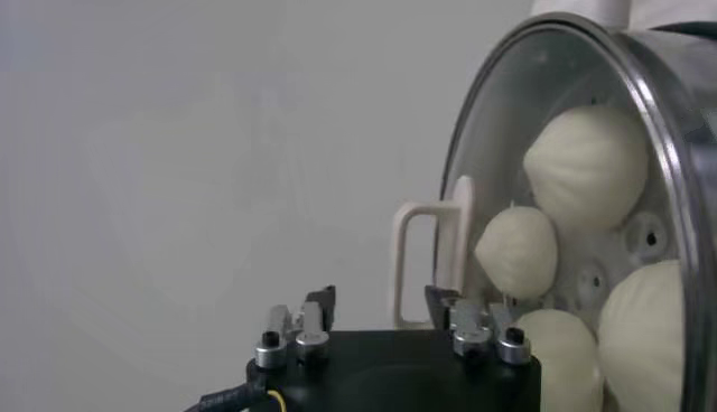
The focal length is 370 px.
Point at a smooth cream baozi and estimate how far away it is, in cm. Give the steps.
Location: (586, 156)
Edge pixels: (585, 106), (585, 228)
Size in the image = 228 − 106 = 122 px
Real size ≈ 7.4 cm
Distance = focal length × real size ÷ size in the image = 370 × 7.4 ÷ 122 = 22.4 cm
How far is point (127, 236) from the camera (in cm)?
53.6
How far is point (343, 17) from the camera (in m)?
0.517
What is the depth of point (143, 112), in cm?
51.8
